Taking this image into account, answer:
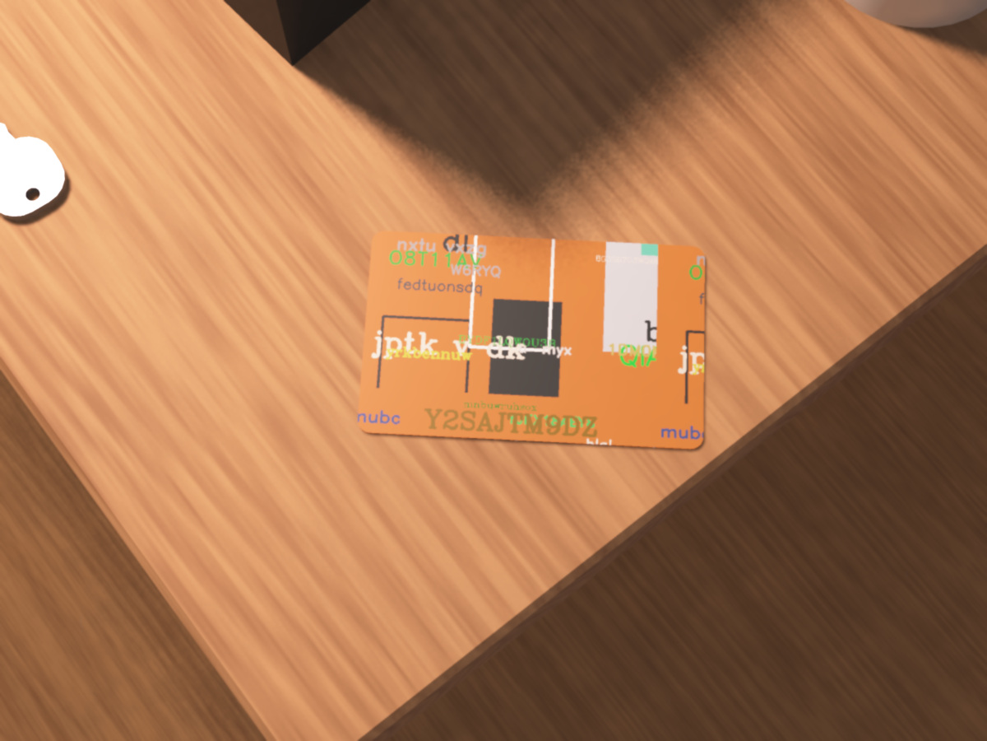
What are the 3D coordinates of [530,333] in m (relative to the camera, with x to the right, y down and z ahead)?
(0.009, -0.009, 0.376)

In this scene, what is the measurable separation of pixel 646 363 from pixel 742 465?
29.67 inches

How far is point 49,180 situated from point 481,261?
0.374 feet

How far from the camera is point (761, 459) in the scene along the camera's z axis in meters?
1.111

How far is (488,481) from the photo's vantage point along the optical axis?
0.366 m

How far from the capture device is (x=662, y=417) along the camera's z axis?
1.214ft

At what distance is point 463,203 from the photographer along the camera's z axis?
38.8cm

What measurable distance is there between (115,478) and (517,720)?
0.731 m

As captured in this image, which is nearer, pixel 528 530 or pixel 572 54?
pixel 528 530

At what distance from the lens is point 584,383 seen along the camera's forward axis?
1.222 ft

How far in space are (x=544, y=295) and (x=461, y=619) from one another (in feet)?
0.278

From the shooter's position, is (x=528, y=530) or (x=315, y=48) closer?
(x=528, y=530)

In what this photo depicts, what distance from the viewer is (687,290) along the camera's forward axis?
380 millimetres

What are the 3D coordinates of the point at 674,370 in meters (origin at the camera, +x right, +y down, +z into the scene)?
(0.046, 0.000, 0.374)

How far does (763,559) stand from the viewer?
1.089 m

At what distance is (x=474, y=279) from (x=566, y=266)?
2.4cm

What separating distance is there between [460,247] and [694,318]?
6.3 centimetres

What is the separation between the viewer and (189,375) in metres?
0.373

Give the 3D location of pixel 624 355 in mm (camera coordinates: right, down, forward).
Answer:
(33, -4, 375)

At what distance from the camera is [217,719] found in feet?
3.451
